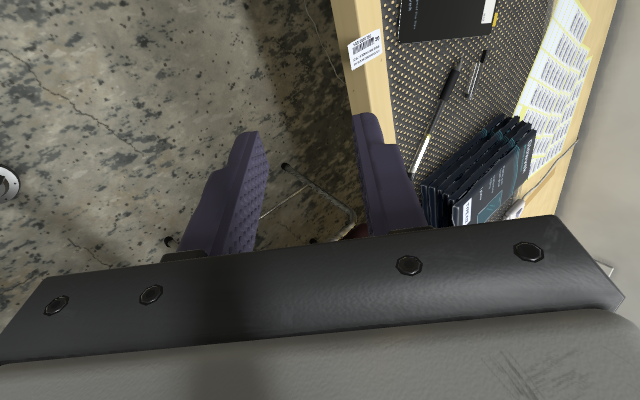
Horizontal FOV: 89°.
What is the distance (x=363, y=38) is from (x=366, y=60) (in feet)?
0.06

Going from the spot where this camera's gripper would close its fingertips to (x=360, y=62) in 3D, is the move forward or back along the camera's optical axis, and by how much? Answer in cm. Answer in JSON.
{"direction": "forward", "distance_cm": 12.0}

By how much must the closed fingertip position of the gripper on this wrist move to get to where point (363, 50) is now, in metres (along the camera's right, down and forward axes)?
(0.041, -0.095, 0.117)

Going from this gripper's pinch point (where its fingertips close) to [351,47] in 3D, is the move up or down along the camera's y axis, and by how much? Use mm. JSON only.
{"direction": "up", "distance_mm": 93}

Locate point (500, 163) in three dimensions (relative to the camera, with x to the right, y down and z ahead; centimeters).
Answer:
(22.2, -4.5, 40.4)

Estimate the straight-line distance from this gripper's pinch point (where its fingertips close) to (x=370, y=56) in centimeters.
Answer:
16.3

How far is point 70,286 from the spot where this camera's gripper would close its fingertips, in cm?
10.3

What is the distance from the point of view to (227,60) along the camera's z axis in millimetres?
938

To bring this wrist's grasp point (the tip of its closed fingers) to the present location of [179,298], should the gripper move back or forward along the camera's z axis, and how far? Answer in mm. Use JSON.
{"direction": "back", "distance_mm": 87}

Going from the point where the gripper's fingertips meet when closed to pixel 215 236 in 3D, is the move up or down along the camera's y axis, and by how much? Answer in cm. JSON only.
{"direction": "down", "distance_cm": 3.7}

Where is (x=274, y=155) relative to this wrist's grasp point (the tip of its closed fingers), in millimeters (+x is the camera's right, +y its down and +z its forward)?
(-156, -131, 1013)

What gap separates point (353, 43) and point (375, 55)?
0.03 m

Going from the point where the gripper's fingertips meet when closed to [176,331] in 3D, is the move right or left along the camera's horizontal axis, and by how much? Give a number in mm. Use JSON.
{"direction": "left", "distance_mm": 20}

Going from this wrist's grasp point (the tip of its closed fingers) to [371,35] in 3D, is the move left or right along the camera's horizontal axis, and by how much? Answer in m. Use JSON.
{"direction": "right", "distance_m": 0.047}

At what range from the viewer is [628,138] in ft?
2.30

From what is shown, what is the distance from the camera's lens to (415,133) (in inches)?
13.98

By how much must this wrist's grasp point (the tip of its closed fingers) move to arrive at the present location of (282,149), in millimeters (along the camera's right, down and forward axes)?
(-129, -154, 1025)

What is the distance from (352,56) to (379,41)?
3.3cm

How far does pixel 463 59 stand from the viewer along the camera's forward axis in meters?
0.36

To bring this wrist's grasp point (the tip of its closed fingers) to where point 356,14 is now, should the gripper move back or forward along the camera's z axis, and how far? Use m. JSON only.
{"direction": "forward", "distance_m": 0.102}
